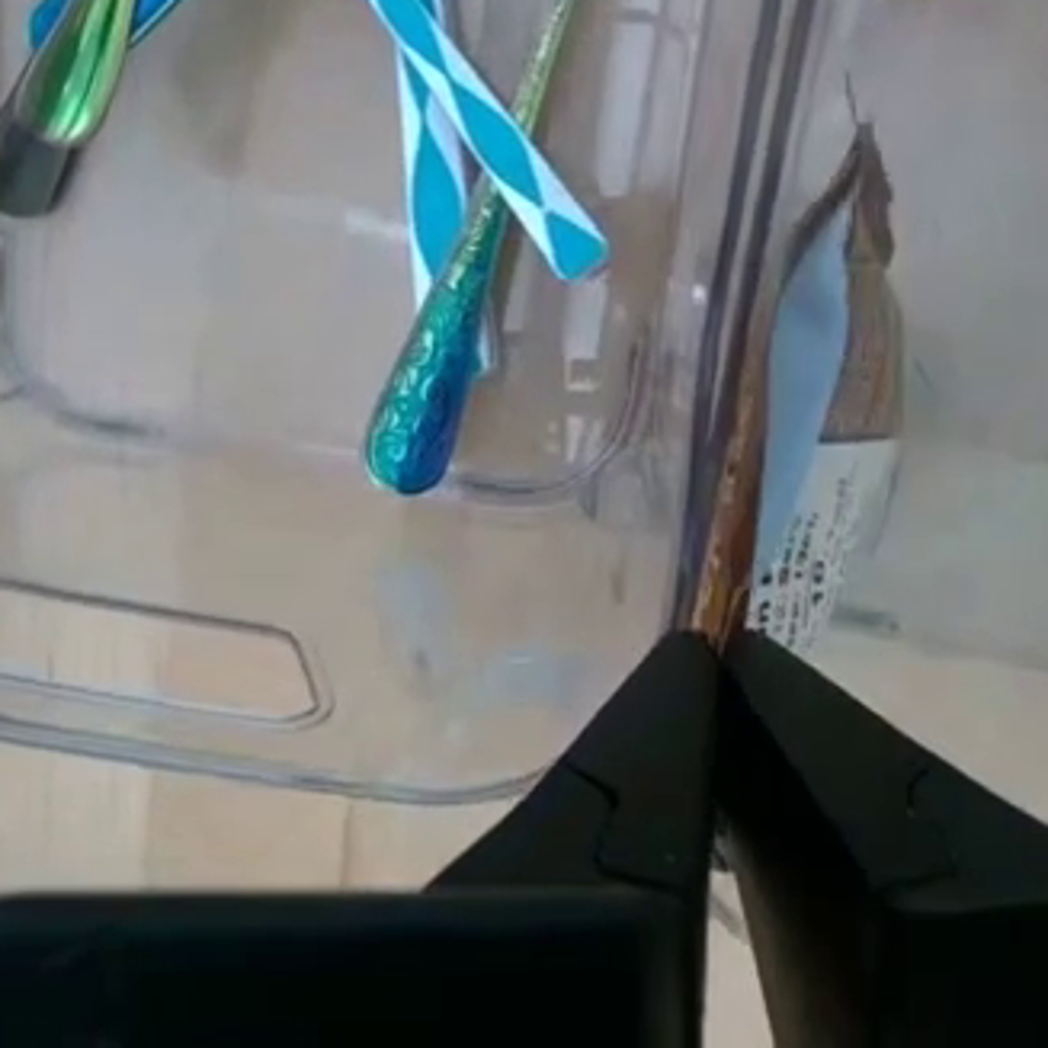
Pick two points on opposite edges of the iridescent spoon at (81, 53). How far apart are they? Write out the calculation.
True span ≈ 1.4 cm
Edge pixels: (48, 36), (119, 73)
Span in the image = √((119 − 48)² + (73 − 36)²) = 80 px
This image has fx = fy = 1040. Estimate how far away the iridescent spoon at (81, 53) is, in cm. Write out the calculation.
Distance from the camera = focal length × true span ÷ span in the image = 1040 × 1.4 ÷ 80 = 18.2 cm
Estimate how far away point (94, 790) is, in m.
0.249
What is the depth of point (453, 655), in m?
0.235
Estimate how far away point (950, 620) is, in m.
0.225
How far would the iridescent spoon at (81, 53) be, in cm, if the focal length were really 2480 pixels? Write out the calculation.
Distance from the camera = focal length × true span ÷ span in the image = 2480 × 1.4 ÷ 80 = 43.4 cm
